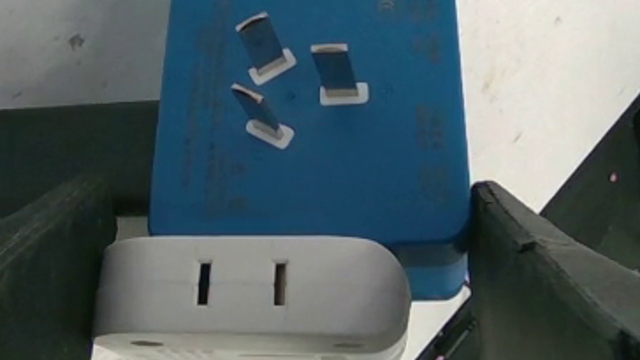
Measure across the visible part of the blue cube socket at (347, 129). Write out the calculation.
Actual span ≈ 5.8 cm
Edges: (159, 129), (465, 129)
Span in the image = 465 - 159 = 306 px
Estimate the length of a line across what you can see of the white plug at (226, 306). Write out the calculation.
Actual span ≈ 5.2 cm
Edges: (97, 306), (408, 306)
Span in the image = 408 - 97 = 311 px
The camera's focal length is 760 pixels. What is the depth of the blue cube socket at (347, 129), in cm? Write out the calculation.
Distance = focal length · actual span / span in the image = 760 · 5.8 / 306 = 14.4 cm
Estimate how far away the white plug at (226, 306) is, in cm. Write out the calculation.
Distance = focal length · actual span / span in the image = 760 · 5.2 / 311 = 12.7 cm
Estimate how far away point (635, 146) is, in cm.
44.9
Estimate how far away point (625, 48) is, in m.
0.407
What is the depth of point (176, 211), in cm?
14.0
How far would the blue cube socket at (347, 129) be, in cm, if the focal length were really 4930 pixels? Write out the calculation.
Distance = focal length · actual span / span in the image = 4930 · 5.8 / 306 = 93.4 cm
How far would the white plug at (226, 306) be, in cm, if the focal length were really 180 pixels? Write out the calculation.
Distance = focal length · actual span / span in the image = 180 · 5.2 / 311 = 3.0 cm
